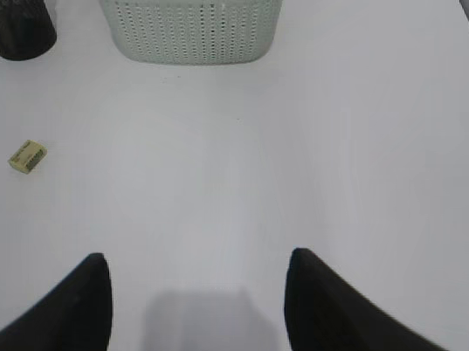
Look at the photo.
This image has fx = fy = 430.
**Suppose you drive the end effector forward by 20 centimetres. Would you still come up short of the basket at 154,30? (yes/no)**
yes

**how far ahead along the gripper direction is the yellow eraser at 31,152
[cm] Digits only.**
30.6

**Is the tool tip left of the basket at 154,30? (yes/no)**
no

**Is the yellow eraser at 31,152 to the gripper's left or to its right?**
left

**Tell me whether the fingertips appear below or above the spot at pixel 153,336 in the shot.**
above

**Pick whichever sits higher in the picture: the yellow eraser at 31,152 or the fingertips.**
the yellow eraser at 31,152

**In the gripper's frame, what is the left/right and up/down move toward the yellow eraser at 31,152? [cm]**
left: 15.9, down: 6.5

